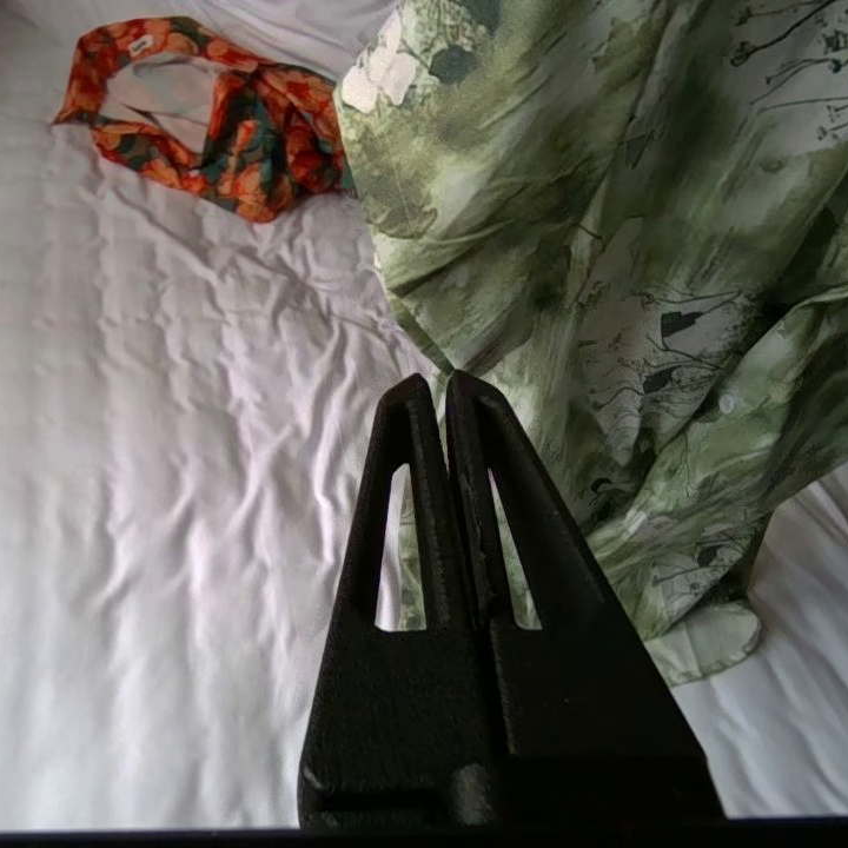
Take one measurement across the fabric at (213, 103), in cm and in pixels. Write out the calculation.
Real size ≈ 20.4 cm
Edges: (178, 188), (238, 47)
Size in pixels = √((238 − 178)² + (188 − 47)²) = 153 px
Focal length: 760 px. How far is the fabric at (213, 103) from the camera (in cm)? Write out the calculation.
Distance = focal length × real size ÷ size in pixels = 760 × 20.4 ÷ 153 = 101.3 cm
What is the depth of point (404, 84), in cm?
27.0
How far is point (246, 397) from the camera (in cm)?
81.6
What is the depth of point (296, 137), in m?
0.976
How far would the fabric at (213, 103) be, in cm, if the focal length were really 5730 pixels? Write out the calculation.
Distance = focal length × real size ÷ size in pixels = 5730 × 20.4 ÷ 153 = 764.0 cm
